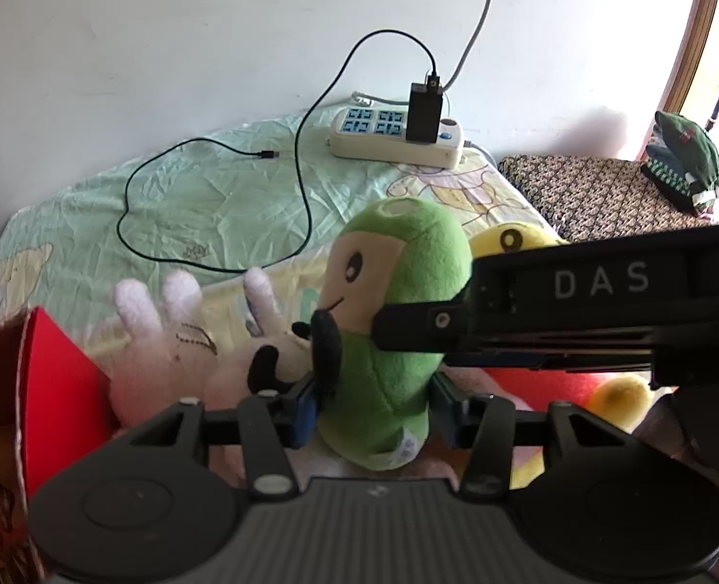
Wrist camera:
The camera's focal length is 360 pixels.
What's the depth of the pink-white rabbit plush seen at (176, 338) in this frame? 19.2 centimetres
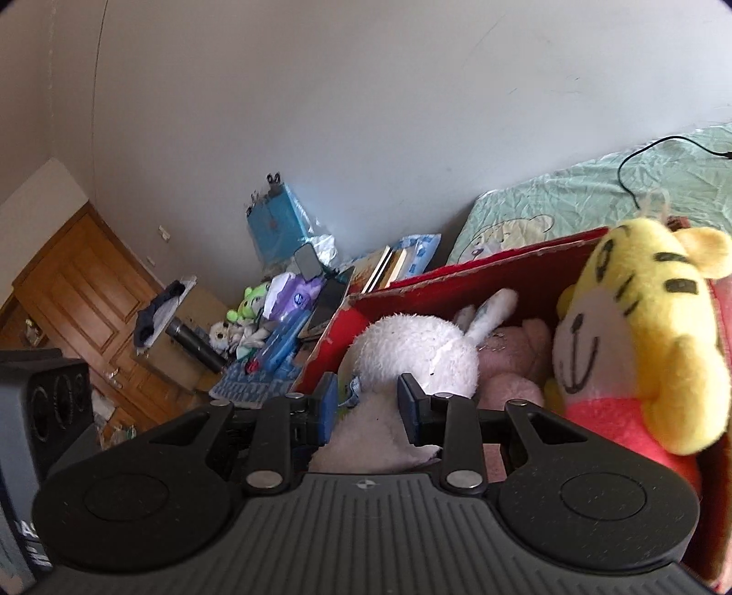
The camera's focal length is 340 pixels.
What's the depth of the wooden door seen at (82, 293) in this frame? 178.2 centimetres
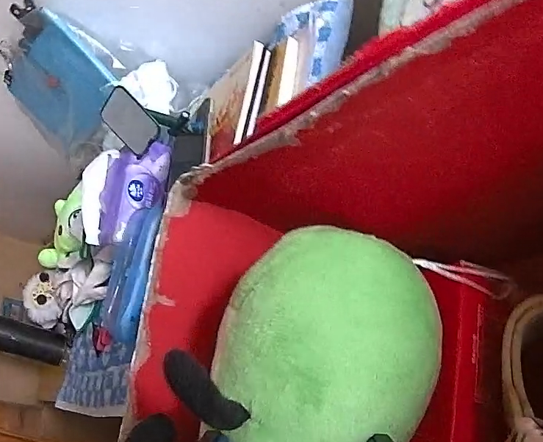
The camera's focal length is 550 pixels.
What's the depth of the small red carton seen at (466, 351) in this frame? 17.6 centimetres
